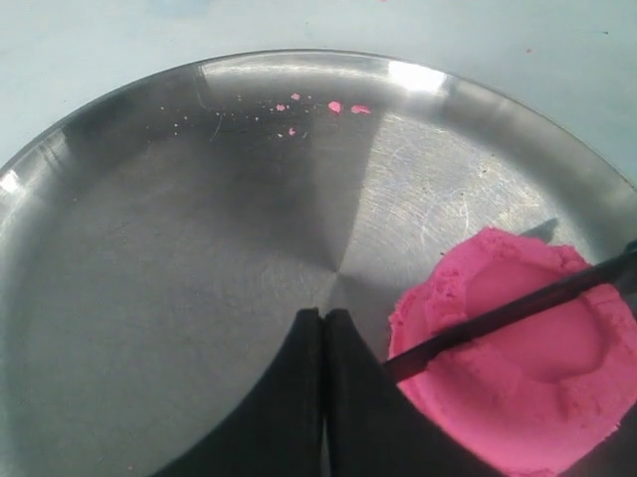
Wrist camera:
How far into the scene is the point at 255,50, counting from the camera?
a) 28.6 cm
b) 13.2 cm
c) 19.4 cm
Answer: a) 28.6 cm
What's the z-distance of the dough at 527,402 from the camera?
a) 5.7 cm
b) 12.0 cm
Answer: b) 12.0 cm
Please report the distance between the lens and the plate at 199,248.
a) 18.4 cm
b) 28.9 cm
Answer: a) 18.4 cm
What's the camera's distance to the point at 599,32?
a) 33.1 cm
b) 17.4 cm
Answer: a) 33.1 cm
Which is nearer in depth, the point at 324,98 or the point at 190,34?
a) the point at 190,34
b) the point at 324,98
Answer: b) the point at 324,98
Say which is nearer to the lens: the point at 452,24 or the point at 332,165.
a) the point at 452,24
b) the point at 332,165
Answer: b) the point at 332,165
